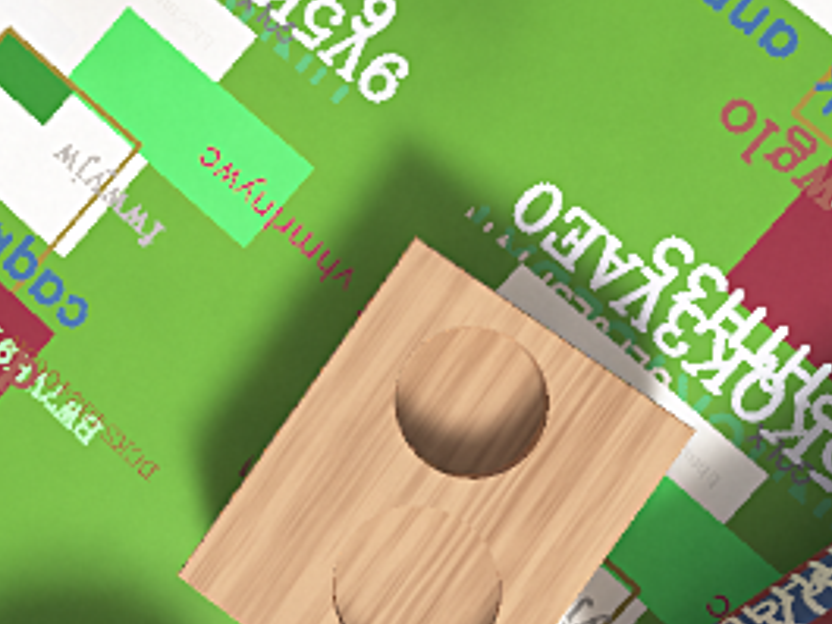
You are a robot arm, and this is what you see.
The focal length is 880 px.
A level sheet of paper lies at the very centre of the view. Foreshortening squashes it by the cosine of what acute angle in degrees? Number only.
3

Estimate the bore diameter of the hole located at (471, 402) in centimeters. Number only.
3.8

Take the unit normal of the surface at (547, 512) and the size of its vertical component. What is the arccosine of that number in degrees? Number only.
0

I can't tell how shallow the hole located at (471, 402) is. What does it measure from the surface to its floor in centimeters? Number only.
1.1

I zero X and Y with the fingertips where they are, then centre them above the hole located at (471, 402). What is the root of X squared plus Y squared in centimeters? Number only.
5.4

